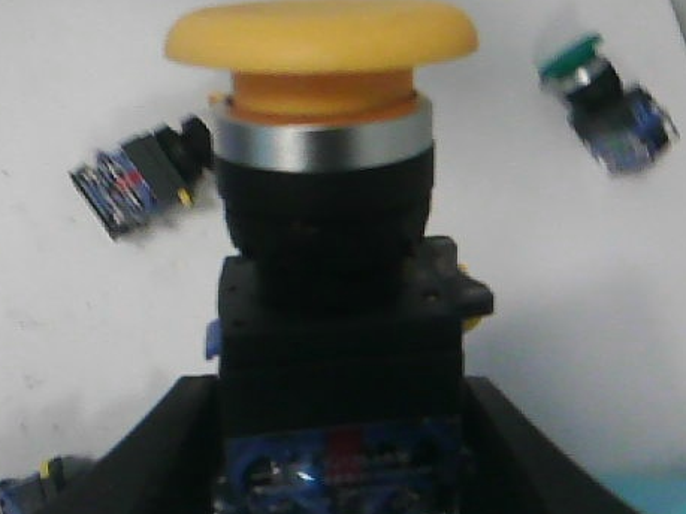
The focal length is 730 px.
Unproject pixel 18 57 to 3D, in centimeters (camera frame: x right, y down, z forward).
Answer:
(-14.5, -8.9, 32.8)

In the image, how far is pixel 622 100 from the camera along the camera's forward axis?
0.40 meters

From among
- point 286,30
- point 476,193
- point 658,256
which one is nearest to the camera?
point 286,30

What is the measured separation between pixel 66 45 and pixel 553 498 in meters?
0.32

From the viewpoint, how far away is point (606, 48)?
42.4 cm

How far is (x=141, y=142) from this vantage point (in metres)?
0.31

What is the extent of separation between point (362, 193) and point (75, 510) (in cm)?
4.8

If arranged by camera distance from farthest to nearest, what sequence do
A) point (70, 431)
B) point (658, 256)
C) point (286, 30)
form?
point (658, 256) → point (70, 431) → point (286, 30)

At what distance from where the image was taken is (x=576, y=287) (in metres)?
0.40

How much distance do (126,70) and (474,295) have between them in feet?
0.92

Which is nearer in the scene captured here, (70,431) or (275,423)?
(275,423)

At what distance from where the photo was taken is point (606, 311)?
40.4cm

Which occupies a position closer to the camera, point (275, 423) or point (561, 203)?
point (275, 423)

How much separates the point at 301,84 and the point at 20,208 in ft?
0.88

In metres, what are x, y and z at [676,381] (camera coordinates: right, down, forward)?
(0.183, 0.068, 0.411)

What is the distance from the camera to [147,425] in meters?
0.10

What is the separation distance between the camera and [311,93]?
0.09 metres

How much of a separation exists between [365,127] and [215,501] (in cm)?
5.5

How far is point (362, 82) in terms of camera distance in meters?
0.09

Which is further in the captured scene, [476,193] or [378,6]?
[476,193]

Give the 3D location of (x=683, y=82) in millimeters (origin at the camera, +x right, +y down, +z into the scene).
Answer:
(200, -102, 438)

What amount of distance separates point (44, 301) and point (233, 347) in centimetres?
24.8

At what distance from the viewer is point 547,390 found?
15.22 inches
